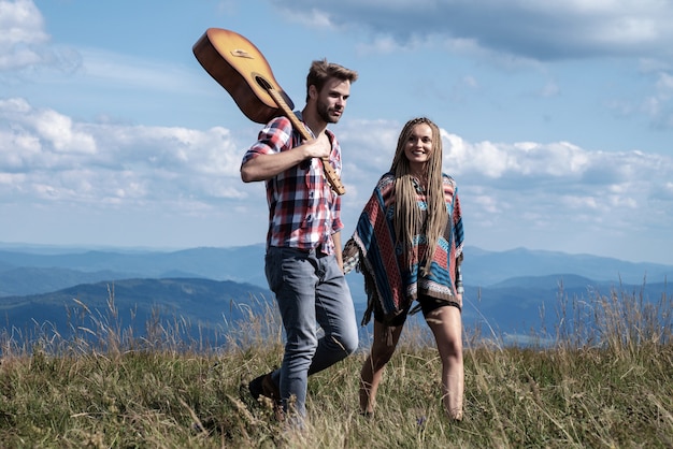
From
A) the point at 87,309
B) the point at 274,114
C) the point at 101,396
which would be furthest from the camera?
the point at 87,309

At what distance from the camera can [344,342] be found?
483 centimetres

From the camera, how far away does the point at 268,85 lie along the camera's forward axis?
5.09 m

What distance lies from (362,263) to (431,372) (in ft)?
4.71

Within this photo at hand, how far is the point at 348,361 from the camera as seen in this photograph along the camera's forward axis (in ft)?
23.0

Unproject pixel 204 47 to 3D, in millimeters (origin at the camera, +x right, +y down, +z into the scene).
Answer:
(-790, -1061, 5129)

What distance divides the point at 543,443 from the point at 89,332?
4.65 meters

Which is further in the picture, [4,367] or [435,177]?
[4,367]

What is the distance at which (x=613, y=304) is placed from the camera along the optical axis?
7910 millimetres

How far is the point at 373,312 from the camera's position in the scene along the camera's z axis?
526 cm

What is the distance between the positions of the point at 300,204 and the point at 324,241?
24 centimetres

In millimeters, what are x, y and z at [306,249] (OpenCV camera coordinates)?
(-157, 134, 4535)

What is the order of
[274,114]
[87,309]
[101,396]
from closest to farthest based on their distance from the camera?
1. [274,114]
2. [101,396]
3. [87,309]

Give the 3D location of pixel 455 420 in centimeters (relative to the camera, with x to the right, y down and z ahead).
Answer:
(68, 112, 490)

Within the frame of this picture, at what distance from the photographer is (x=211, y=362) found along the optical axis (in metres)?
7.16

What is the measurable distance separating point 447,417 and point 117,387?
2436 mm

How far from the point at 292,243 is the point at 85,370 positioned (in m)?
3.32

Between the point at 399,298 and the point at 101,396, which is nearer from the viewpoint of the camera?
the point at 399,298

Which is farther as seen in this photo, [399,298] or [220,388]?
[220,388]

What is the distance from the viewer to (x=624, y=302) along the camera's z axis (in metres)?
7.96

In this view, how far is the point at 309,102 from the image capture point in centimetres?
480

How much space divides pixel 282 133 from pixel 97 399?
2.57 metres

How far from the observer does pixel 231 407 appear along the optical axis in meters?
5.61
